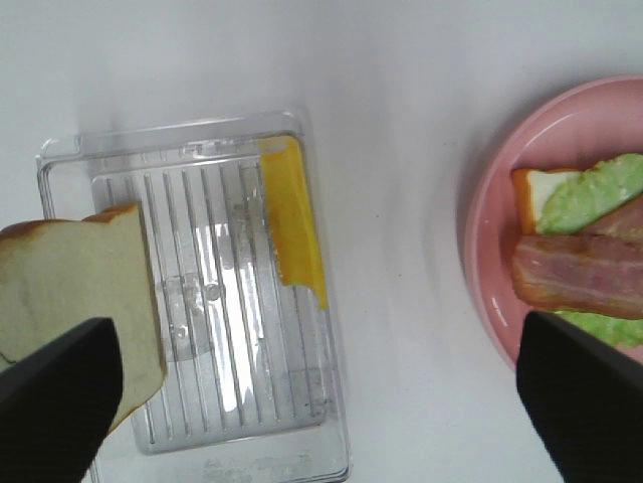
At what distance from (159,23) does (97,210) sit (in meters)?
0.12

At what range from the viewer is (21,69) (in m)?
0.29

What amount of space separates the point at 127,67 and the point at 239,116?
7.1 cm

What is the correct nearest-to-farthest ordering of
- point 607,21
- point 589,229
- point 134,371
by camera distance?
point 134,371 → point 589,229 → point 607,21

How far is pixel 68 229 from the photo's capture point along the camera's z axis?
22.3 cm

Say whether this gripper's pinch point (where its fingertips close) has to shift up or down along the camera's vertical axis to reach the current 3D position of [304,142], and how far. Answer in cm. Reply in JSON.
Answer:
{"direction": "up", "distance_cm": 7.9}

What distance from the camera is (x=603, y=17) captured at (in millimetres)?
316

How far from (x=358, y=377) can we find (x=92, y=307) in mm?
163

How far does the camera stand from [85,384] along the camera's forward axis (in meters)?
0.10

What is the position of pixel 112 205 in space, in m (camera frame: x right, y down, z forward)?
(-0.123, -0.008, 0.296)

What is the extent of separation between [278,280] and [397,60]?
154 millimetres

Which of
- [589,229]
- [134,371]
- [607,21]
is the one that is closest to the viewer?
[134,371]

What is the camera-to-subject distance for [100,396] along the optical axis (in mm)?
110

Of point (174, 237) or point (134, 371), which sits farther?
point (174, 237)

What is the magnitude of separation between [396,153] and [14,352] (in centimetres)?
22.2

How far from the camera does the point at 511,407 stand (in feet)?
1.05

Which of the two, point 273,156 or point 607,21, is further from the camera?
point 607,21

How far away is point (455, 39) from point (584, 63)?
0.08m

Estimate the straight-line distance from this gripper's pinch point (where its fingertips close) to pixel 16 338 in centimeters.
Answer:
12.8

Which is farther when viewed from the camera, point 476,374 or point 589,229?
point 476,374

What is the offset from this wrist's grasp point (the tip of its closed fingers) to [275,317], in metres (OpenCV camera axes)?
(-0.027, 0.029, 0.184)

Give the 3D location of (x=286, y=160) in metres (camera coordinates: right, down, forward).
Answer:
(-0.018, -0.032, 0.269)

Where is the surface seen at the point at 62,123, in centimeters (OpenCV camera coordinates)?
(-15.1, -5.6, 29.3)

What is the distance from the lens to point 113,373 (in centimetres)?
11.5

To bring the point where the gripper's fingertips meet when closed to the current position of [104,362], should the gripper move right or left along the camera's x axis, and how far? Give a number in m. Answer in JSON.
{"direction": "left", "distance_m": 0.048}

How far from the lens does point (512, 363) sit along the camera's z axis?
290 millimetres

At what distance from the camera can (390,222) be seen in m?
0.31
